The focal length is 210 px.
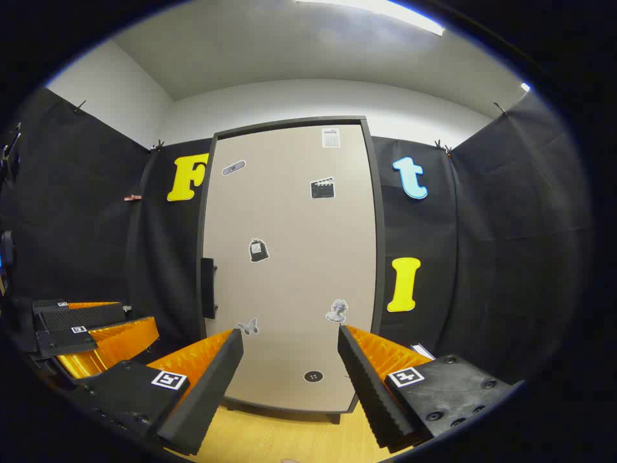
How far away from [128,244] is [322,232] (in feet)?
3.289

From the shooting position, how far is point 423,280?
2.699 ft

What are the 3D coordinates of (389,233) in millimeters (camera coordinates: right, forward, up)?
(361, 864, -10)

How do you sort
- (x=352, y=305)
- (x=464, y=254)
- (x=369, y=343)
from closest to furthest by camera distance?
(x=369, y=343)
(x=352, y=305)
(x=464, y=254)

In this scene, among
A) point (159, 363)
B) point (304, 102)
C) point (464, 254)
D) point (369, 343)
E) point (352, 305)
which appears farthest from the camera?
point (304, 102)

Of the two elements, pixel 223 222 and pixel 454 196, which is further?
pixel 454 196

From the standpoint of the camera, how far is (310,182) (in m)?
0.372

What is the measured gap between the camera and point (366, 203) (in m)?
0.348

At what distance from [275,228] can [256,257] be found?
0.233ft

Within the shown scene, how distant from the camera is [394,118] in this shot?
3.545ft

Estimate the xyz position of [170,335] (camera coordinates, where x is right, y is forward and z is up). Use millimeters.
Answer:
(-672, 735, -591)

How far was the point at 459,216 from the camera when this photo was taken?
0.806 m

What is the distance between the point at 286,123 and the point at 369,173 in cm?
22.5

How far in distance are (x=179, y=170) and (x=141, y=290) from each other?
726 mm

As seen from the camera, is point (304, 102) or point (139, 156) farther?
point (304, 102)

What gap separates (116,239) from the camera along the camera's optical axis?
26.30 inches

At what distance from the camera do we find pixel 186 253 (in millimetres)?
803

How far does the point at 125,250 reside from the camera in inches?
28.11

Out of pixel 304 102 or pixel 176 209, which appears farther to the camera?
pixel 304 102

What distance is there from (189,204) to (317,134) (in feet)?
2.383

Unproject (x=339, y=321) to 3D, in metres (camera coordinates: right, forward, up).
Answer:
(0.057, 0.327, -0.176)

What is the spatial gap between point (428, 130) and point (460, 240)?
0.831 meters

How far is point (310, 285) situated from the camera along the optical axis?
1.135 ft
